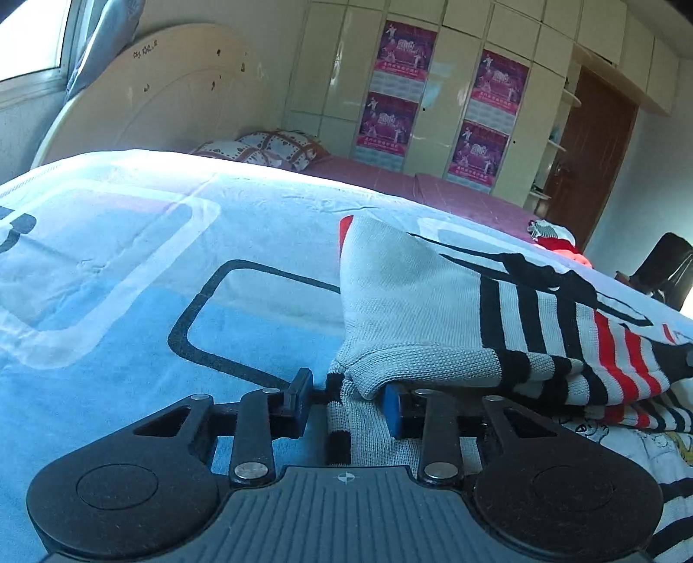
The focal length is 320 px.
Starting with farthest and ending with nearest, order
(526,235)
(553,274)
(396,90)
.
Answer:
(396,90), (526,235), (553,274)

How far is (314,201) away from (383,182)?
1383 millimetres

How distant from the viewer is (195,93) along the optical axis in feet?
3.304

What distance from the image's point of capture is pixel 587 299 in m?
0.316

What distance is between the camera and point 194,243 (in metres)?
0.232

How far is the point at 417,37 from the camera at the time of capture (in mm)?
1738

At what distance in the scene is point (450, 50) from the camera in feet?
5.777

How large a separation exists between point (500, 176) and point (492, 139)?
1.029ft

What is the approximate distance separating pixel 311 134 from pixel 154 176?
2.267 m

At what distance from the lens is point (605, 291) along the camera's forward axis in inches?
14.34

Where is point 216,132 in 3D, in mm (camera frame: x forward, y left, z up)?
(1299, 622, 806)

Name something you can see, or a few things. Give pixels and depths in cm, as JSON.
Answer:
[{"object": "small knitted sweater", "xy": [433, 303], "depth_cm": 19.1}, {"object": "blue patterned bedsheet", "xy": [130, 282], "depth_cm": 17.9}, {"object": "brown door", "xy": [585, 160], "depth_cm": 238.4}]

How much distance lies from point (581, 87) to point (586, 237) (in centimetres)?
164.5

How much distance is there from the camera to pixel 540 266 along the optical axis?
34.7 centimetres

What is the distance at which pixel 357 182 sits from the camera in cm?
150.9

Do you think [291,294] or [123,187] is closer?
[291,294]

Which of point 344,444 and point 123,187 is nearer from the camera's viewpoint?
point 344,444

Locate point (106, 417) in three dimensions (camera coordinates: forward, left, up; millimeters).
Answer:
(111, 110, -52)
